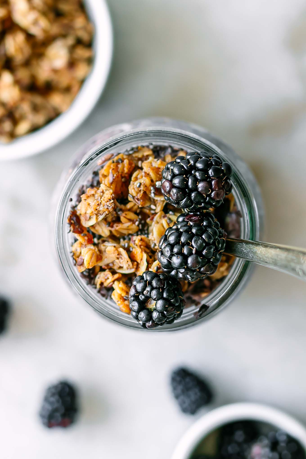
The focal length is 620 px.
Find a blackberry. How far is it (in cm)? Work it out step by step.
Pixel: (196, 181)
Opposite edges: (161, 187), (232, 173)
Apparent size = sqrt((232 - 161)^2 + (187 - 173)^2) = 72 px
Real size: about 2.4 cm
Depth = focal length * real size / apparent size = 620 * 2.4 / 72 = 20.7 cm
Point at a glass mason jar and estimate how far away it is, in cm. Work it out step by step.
Pixel: (165, 138)
Opposite edges: (75, 154), (251, 272)
Apparent size = sqrt((251 - 75)^2 + (272 - 154)^2) = 212 px
Real size: about 8.4 cm
Depth = focal length * real size / apparent size = 620 * 8.4 / 212 = 24.6 cm
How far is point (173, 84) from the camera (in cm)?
30.7
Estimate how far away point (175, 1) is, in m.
0.304
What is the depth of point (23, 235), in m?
0.314
